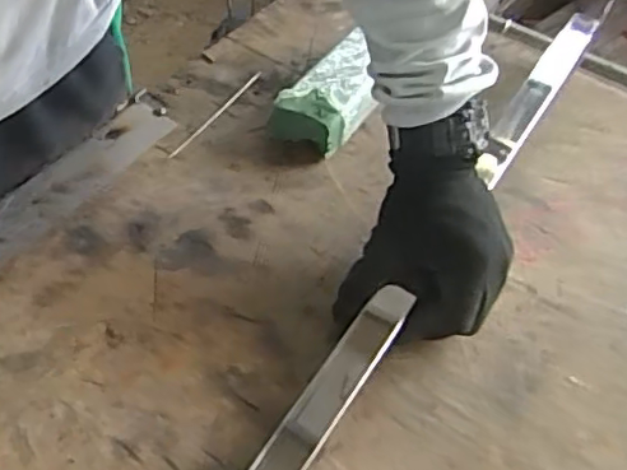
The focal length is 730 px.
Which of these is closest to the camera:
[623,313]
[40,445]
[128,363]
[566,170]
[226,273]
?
[40,445]

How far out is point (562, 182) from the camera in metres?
0.678

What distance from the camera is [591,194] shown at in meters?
0.673

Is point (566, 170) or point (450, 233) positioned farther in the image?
point (566, 170)

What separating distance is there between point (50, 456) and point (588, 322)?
39.1 cm

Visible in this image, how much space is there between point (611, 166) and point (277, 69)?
30.8cm

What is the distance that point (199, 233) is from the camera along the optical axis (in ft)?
1.825

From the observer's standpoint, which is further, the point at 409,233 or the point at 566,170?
the point at 566,170

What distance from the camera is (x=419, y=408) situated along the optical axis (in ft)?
1.689

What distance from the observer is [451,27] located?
46.5 centimetres

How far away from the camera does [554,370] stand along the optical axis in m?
0.553

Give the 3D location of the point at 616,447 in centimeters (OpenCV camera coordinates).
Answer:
(18.4, 13.1, 52.1)

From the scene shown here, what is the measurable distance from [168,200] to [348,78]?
7.80 inches

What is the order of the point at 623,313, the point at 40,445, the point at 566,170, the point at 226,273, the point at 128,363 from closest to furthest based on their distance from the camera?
the point at 40,445, the point at 128,363, the point at 226,273, the point at 623,313, the point at 566,170

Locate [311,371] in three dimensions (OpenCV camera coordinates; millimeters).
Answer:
(-4, 87, 491)

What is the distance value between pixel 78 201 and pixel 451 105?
0.937 ft

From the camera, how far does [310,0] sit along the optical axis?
31.11 inches

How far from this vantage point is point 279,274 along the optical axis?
55.1 cm

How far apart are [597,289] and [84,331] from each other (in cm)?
38.7

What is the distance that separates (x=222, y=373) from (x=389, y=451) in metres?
0.113

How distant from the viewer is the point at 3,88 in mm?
446

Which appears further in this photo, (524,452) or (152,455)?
(524,452)

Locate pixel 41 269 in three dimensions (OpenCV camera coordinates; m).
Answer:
(-0.198, 0.026, 0.512)
